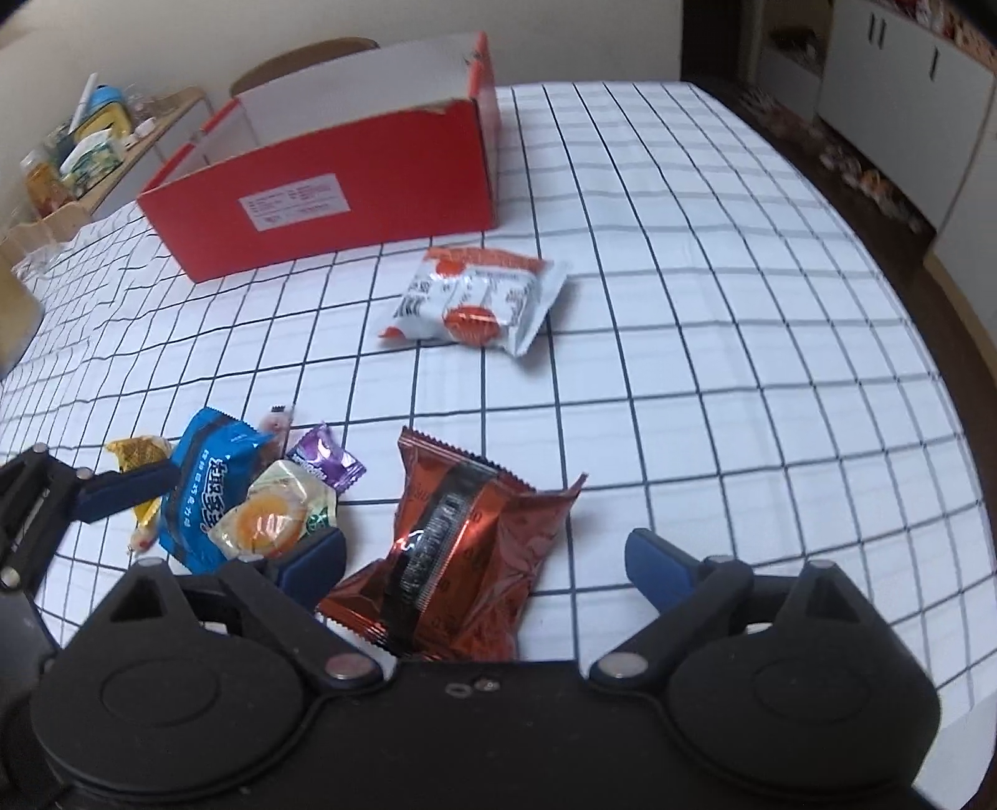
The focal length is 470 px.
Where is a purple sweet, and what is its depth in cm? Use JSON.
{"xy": [324, 462], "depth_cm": 23.6}
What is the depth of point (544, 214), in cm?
31.8
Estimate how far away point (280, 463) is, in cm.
20.9
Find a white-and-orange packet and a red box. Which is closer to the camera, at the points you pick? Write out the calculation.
White-and-orange packet: pixel (480, 300), depth ≈ 24.3 cm
Red box: pixel (324, 187), depth ≈ 27.2 cm
Comparison: 24.3 < 27.2
Closer: white-and-orange packet
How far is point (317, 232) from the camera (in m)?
0.311
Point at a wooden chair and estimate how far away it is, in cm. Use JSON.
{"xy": [305, 57], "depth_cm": 80.1}
